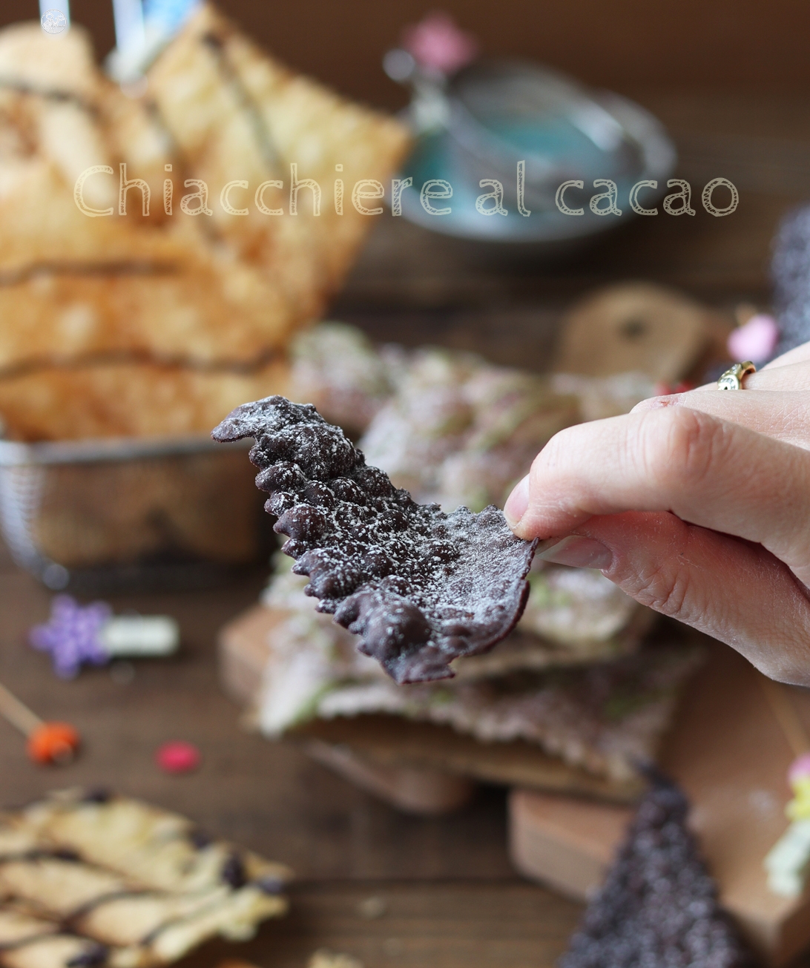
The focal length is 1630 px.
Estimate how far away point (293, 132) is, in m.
0.451
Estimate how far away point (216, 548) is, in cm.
44.1
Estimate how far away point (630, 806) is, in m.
0.372
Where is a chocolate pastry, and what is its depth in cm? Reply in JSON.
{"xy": [383, 545], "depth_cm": 25.9}
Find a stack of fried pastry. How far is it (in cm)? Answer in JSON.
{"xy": [564, 616], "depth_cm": 36.8}
